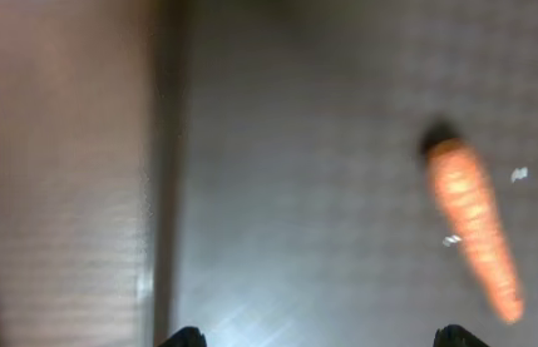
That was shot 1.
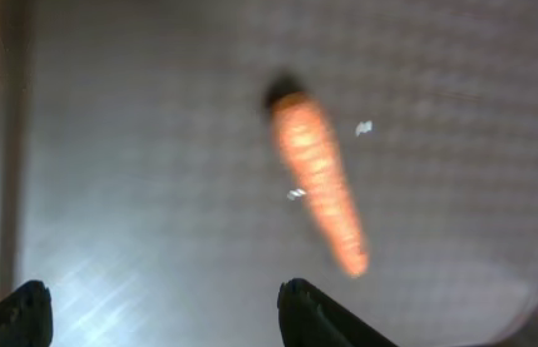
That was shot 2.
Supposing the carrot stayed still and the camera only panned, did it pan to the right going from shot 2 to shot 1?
No.
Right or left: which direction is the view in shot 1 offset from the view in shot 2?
Left.
